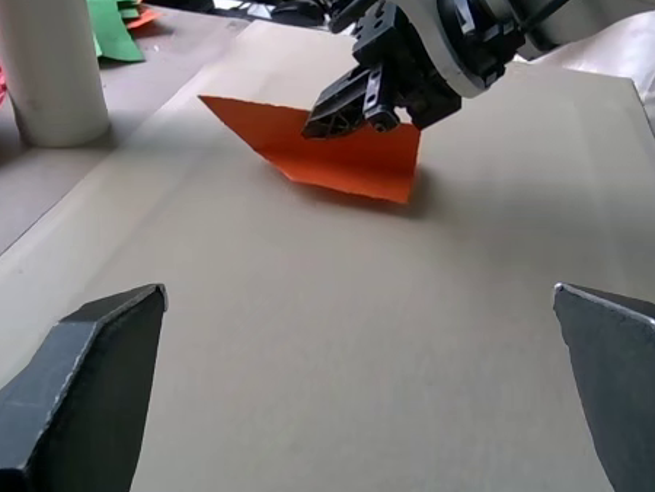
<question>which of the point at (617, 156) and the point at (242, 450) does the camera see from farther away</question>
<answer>point at (617, 156)</answer>
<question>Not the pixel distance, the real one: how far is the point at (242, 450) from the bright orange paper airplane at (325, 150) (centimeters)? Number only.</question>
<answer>22.0</answer>
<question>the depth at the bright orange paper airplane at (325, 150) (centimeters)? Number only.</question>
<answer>38.8</answer>
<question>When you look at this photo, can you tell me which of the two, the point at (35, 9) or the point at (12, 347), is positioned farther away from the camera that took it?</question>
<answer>point at (35, 9)</answer>
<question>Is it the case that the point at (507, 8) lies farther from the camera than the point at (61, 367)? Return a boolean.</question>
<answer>True</answer>
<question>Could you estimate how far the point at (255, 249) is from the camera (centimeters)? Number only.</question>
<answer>32.8</answer>
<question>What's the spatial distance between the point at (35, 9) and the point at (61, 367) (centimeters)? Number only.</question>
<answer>33.5</answer>
